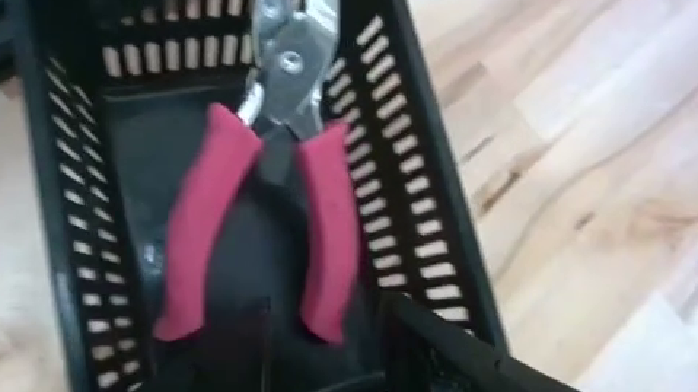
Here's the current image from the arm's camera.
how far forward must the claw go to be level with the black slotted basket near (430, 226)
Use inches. The black slotted basket near (430, 226) is 1.9 inches ahead.
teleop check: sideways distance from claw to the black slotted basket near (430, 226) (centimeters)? 3.6 centimeters to the right.
